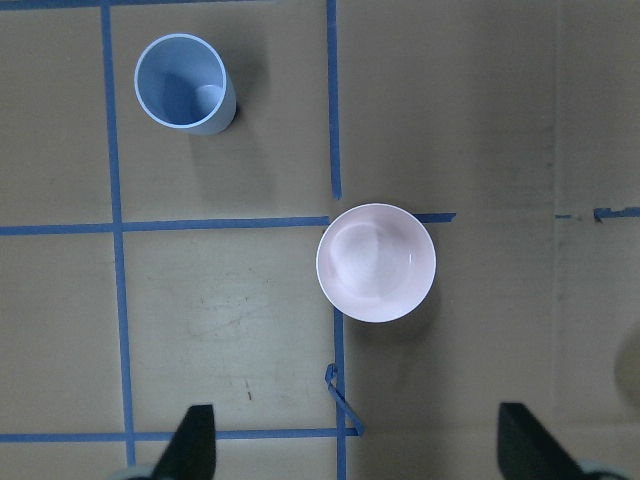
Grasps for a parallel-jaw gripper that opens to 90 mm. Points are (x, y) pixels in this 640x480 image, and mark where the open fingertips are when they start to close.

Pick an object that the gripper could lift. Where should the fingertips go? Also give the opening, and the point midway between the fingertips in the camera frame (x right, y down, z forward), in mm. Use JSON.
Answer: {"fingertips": [[382, 258], [449, 261]], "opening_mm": 71, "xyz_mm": [98, 22, 492]}

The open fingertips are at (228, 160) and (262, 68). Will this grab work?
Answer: No

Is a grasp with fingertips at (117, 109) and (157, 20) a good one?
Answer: No

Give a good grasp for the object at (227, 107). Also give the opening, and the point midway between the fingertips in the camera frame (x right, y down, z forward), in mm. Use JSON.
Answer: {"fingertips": [[158, 126], [218, 49]], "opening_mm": 90, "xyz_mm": [-126, -140, 429]}

